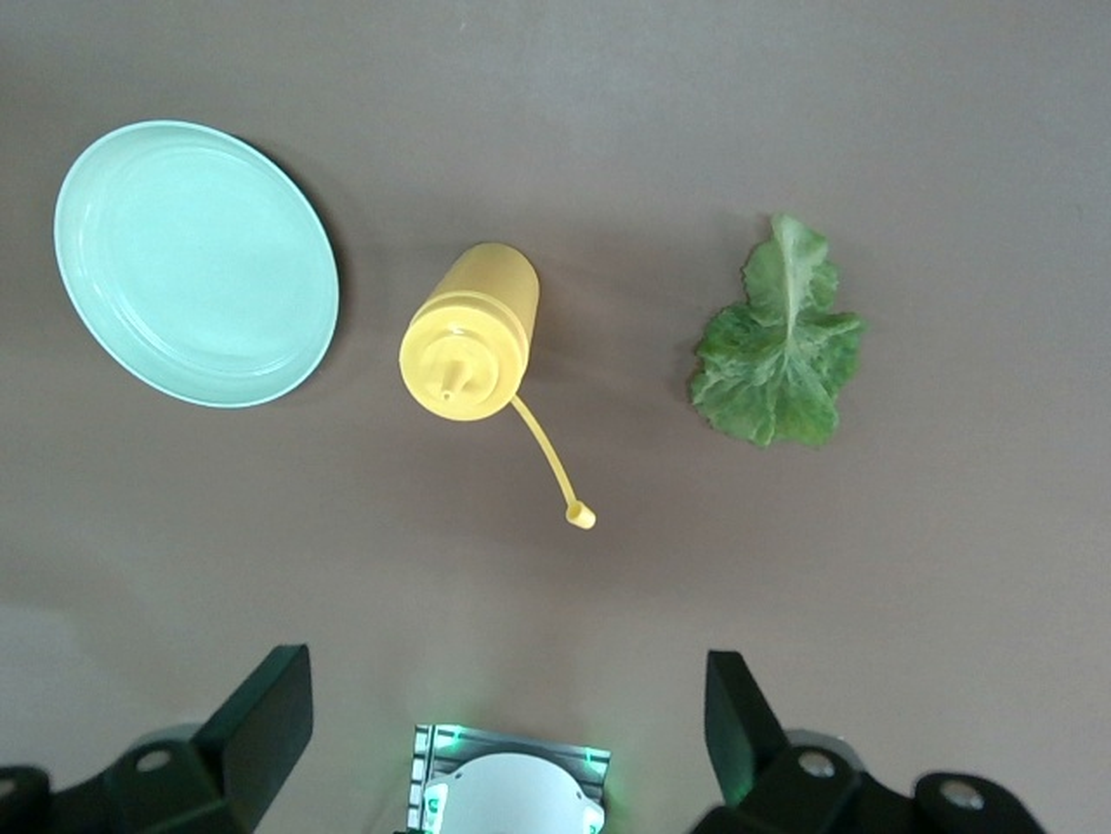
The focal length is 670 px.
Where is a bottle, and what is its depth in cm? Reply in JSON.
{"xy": [467, 330], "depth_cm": 32.5}
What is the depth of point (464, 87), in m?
0.43
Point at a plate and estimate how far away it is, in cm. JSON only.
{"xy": [195, 261], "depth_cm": 48.0}
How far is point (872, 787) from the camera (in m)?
0.10
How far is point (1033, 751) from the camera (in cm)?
64.4
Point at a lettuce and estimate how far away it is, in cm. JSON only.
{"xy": [783, 337], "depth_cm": 47.0}
